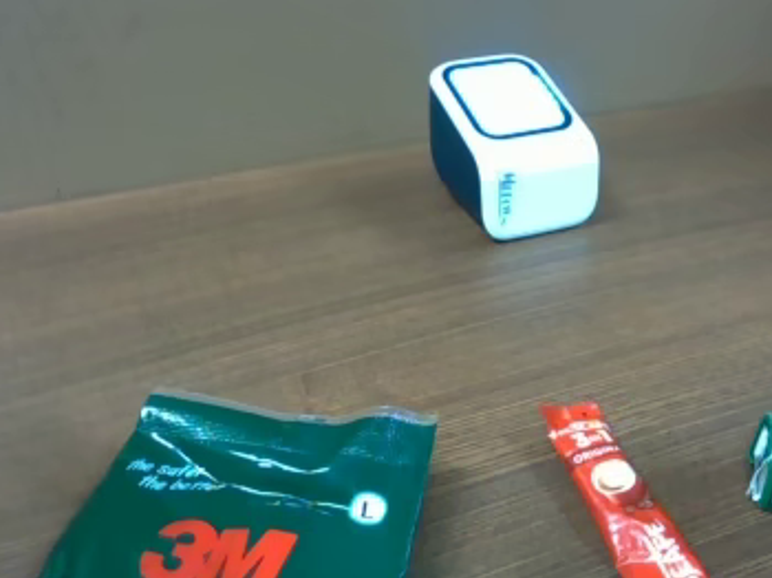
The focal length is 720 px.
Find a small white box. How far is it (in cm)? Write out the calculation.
Position in the image: (508, 133)
Edge pixels: (433, 160), (587, 129)
Apparent size = √((587 - 433)² + (160 - 129)²) = 157 px
True size ≈ 11.2 cm
Depth = focal length × true size / apparent size = 720 × 11.2 / 157 = 51.4 cm
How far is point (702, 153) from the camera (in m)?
0.600
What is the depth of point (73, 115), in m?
0.520
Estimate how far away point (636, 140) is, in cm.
62.3
